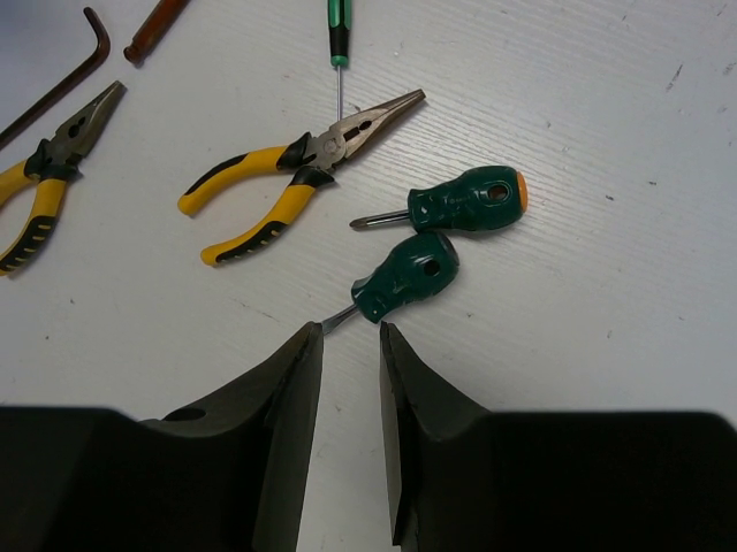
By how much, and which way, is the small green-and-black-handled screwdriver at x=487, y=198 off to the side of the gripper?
It's 6.5 cm right.
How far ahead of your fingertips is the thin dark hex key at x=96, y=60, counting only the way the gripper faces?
Close to 22.7 cm.
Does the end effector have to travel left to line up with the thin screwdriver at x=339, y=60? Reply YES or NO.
YES
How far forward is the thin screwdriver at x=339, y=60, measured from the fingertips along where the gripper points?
The thin screwdriver at x=339, y=60 is 18.5 cm ahead.
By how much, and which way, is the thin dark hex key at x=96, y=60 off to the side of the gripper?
Around 18.1 cm left.
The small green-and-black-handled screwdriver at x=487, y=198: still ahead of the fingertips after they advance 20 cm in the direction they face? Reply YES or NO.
NO
